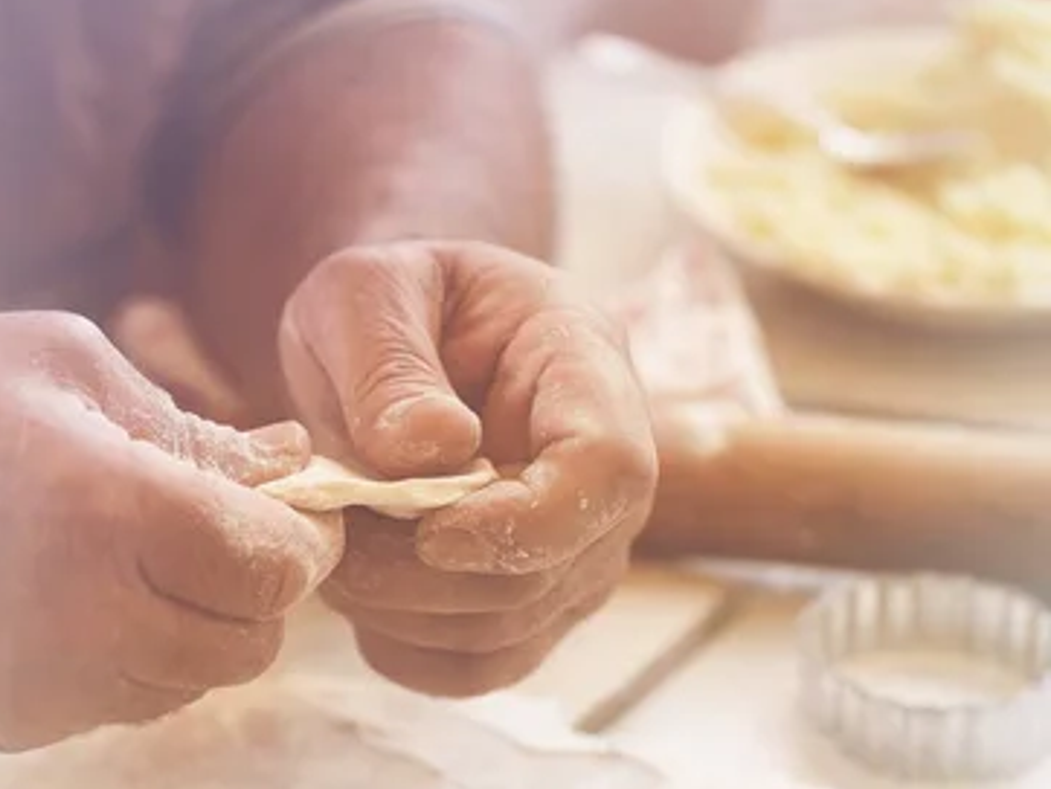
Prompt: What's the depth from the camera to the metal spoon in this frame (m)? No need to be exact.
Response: Roughly 1.5 m.

